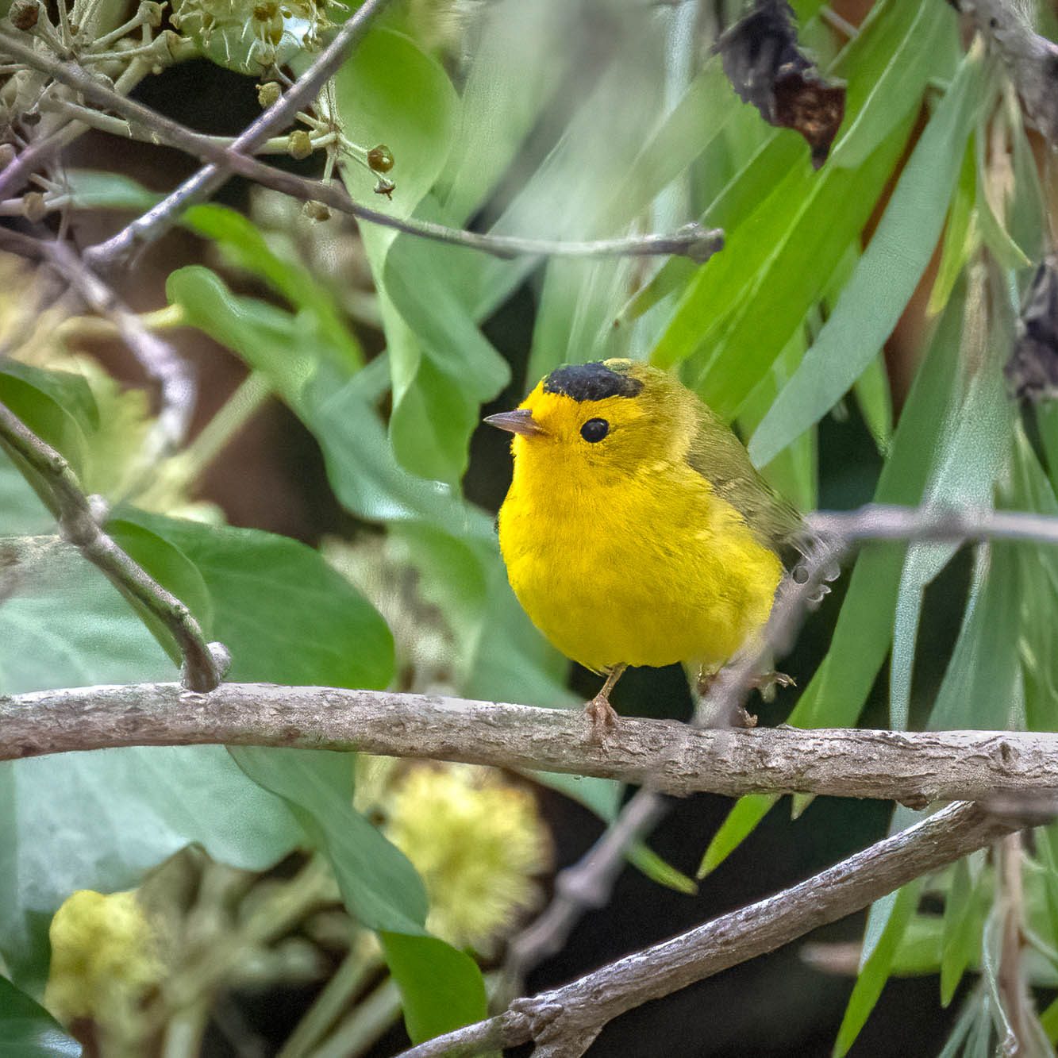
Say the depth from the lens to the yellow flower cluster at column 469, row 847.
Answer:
48.7cm
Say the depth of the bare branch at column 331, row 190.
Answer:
28.1cm
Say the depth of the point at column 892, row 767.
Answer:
35.1cm
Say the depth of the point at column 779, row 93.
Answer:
33.2cm
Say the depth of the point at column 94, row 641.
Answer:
39.7cm
